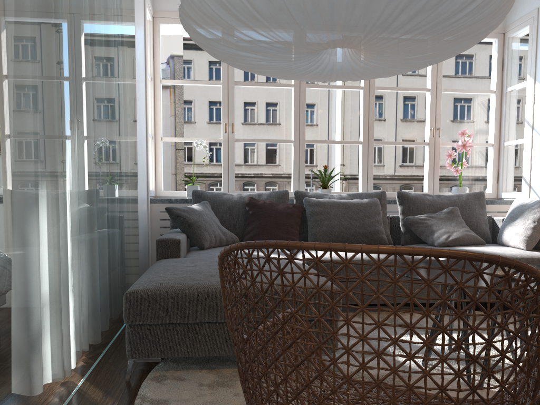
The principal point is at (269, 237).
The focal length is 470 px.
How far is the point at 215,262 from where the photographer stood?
2653 mm

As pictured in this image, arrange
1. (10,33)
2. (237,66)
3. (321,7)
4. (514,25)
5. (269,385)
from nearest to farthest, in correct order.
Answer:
(269,385) < (10,33) < (321,7) < (237,66) < (514,25)

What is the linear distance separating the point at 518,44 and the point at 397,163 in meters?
25.2

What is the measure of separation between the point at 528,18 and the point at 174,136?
58.4 metres

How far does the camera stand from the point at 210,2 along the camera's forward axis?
180 cm

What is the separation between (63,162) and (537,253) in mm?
3170

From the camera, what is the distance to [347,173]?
54213mm

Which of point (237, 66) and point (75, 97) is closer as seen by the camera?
point (75, 97)

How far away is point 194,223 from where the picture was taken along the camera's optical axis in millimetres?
3406

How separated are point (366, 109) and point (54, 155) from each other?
350 cm

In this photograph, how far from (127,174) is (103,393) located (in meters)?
1.60

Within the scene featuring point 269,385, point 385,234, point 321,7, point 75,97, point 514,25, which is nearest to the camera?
point 269,385

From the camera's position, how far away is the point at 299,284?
6.98ft

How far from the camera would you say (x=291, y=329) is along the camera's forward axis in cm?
148

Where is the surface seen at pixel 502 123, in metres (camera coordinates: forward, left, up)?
(4.72, -2.35, 1.16)

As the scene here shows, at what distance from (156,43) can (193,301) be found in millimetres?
3171

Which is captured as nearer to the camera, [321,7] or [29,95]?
[29,95]

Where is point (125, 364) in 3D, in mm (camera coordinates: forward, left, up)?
(2263, 700, -614)

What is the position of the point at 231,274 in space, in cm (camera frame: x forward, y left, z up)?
(102, 8, -8)

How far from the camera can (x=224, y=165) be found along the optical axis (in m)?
4.47

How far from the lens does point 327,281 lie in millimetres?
865

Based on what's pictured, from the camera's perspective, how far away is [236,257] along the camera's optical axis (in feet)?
3.27

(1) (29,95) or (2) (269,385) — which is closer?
(2) (269,385)
